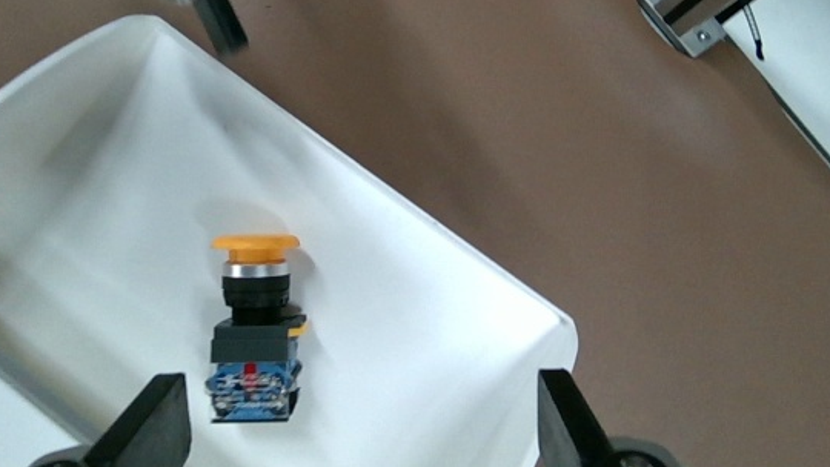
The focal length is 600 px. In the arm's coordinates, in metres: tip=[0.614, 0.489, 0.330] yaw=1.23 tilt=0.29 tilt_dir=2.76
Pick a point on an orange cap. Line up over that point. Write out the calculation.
Orange cap: at (246, 248)
Where the gripper would land: (374, 335)
Offset right in the image ≈ -0.054 m
Offset up in the image ≈ 0.040 m
Image right, in the arm's axes = (cos(yaw), sin(yaw)) = (cos(1.23), sin(1.23)) = (0.334, 0.942)
Image up, in the arm's axes = (-sin(yaw), cos(yaw)) = (-0.942, 0.334)
Move = offset right * image right + offset up * image up = -0.054 * (0.334, 0.942) + 0.040 * (-0.942, 0.334) = (-0.056, -0.038) m
New position = tip + move = (0.614, 0.489) + (-0.056, -0.038) = (0.558, 0.451) m
Distance to move = sqrt((-0.056)^2 + (-0.038)^2) = 0.068 m
Lined up already (within 0.02 m)? 0.068 >= 0.02, so no
